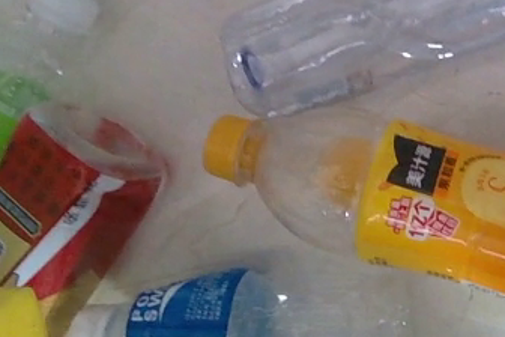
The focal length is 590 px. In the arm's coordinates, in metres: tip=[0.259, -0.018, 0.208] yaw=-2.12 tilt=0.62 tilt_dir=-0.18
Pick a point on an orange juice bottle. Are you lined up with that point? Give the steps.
Orange juice bottle: at (484, 211)
Where the gripper would land if lowered vertically: (425, 222)
Error right in the image ≈ 0.022 m
Error up in the image ≈ 0.004 m
Image right, in the arm's axes = (cos(yaw), sin(yaw)) = (cos(-2.12), sin(-2.12)) = (-0.522, -0.853)
Image up, in the arm's axes = (-sin(yaw), cos(yaw)) = (0.853, -0.522)
Move = error right × image right + error up × image up = 0.022 × (-0.522, -0.853) + 0.004 × (0.853, -0.522) = (-0.008, -0.021) m
New position = tip + move = (0.259, -0.018) + (-0.008, -0.021) = (0.251, -0.039) m
Length of the move = √((-0.008)² + (-0.021)²) = 0.022 m
Lined up (within 0.02 m)? 0.022 ≥ 0.02, so no
